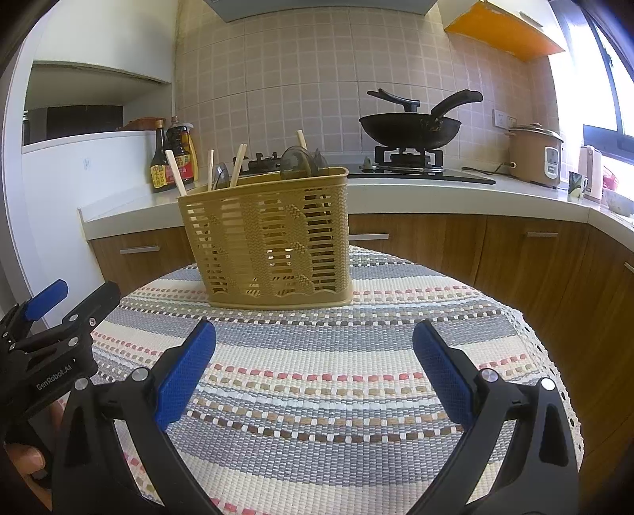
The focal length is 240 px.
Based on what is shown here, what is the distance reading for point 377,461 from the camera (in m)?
0.115

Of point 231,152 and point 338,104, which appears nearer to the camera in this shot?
point 338,104

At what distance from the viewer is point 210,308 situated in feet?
0.941

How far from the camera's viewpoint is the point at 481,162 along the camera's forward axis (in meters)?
0.857

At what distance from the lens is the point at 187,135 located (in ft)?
2.630

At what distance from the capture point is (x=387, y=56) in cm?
70.6

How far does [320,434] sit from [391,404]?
0.190 ft

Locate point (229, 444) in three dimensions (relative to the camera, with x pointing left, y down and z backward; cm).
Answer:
(6.3, 13.6, -13.1)

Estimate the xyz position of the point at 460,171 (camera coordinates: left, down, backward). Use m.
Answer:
(-0.594, -0.355, -0.826)

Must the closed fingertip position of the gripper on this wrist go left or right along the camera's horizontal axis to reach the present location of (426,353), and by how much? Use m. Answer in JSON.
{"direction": "right", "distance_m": 0.048}

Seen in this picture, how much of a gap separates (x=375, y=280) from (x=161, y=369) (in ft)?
0.908

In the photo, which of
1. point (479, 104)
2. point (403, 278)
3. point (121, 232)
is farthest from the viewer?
point (479, 104)

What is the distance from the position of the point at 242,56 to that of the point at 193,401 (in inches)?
44.57

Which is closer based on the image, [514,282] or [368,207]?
[368,207]

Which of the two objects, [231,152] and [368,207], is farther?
[231,152]

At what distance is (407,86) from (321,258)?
94.2cm

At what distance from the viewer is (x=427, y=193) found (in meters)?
0.377

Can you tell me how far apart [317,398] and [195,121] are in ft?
3.628

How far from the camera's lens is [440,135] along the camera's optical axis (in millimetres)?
522

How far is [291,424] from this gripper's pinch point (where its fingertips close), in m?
0.090

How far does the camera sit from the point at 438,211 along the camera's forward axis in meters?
0.390

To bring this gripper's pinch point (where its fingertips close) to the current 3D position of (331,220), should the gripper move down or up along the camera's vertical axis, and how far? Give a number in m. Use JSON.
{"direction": "up", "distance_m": 0.072}

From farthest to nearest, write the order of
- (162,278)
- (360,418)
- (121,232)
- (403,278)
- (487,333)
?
1. (121,232)
2. (162,278)
3. (403,278)
4. (487,333)
5. (360,418)

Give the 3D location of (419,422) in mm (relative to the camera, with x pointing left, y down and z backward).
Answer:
(-75, 120, -136)

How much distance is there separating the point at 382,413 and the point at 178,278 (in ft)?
1.185

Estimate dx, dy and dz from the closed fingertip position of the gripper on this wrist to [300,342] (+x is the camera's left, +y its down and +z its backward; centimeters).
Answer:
(1.6, 4.5, -9.9)

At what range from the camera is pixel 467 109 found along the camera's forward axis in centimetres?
76.5
